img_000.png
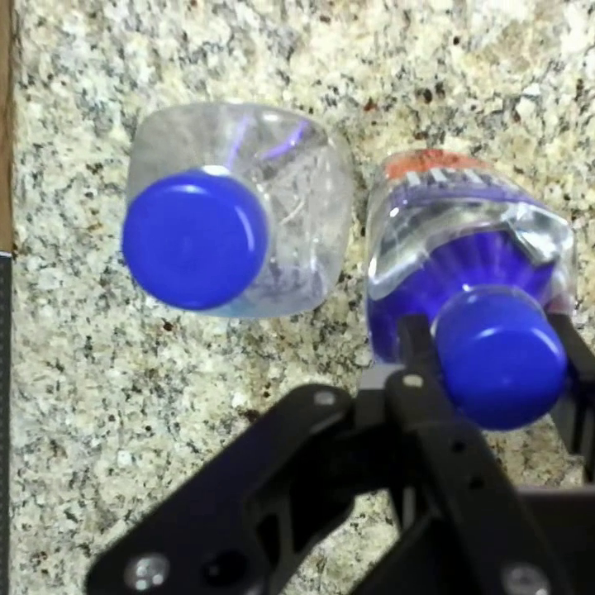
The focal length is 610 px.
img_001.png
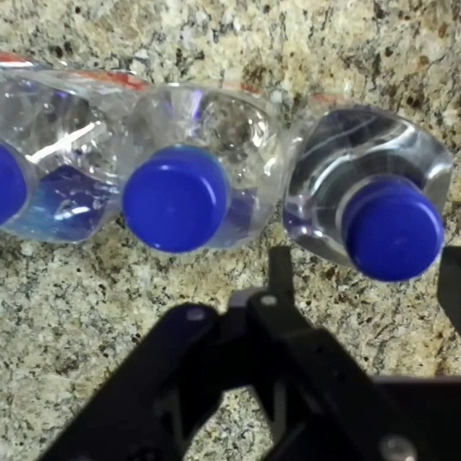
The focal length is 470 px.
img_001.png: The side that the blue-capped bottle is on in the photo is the right.
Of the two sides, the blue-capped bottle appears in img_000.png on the right.
